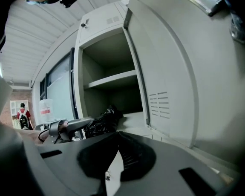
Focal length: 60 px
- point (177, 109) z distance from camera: 88 millimetres
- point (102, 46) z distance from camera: 293 millimetres
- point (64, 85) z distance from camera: 1281 millimetres
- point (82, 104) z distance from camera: 243 millimetres
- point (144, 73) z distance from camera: 186 millimetres
